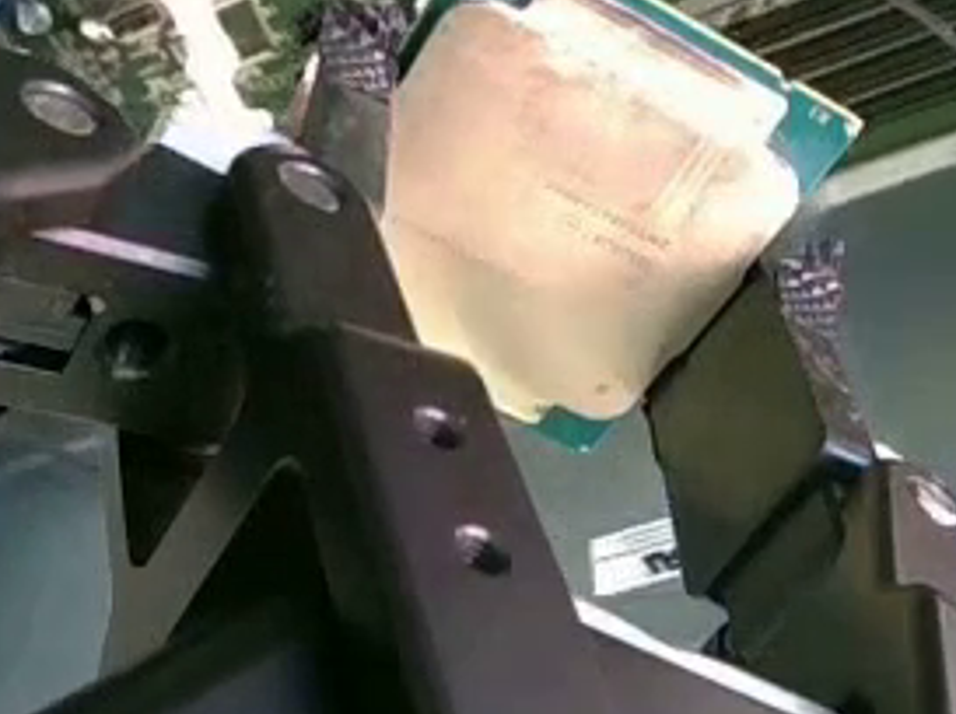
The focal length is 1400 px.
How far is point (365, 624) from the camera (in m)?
0.074
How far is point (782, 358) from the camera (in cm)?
13.9
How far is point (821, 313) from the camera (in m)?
0.145
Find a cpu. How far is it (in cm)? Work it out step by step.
Location: (597, 176)
Edge pixels: (395, 93), (731, 295)
Apparent size = sqrt((731 - 395)^2 + (295 - 93)^2) = 392 px
True size ≈ 4.2 cm
Distance from the camera = focal length * true size / apparent size = 1400 * 4.2 / 392 = 15.0 cm
